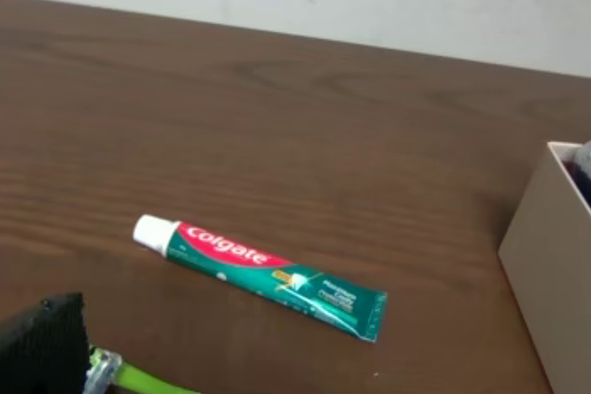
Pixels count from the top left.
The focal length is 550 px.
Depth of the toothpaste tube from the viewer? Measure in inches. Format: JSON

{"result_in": 11.5}

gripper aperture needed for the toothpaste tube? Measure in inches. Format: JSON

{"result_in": 0.9}

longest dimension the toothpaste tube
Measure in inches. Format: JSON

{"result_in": 5.7}

